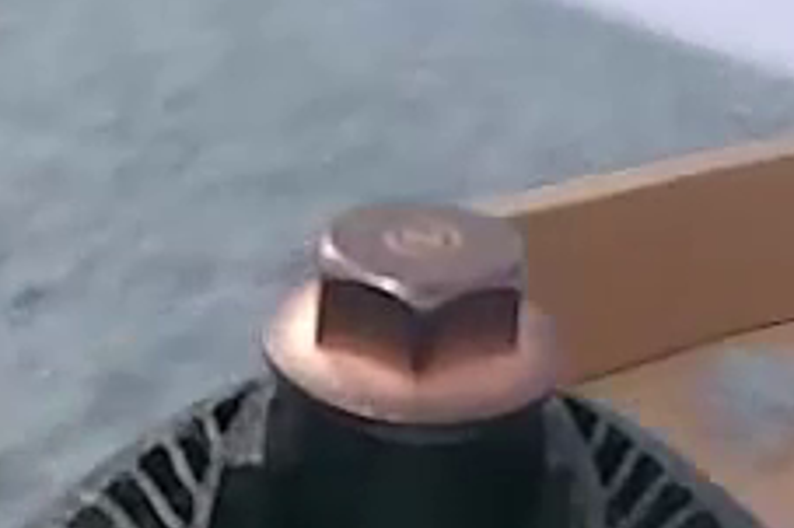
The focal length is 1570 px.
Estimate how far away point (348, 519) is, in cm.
10.8
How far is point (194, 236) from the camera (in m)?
0.31
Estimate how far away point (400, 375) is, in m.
0.11
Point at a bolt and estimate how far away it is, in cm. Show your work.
Location: (421, 284)
Edges: (320, 290), (522, 290)
Apparent size = 522 − 320 = 202 px
Actual size ≈ 1.4 cm
Depth = focal length × actual size ÷ apparent size = 1570 × 1.4 ÷ 202 = 10.9 cm
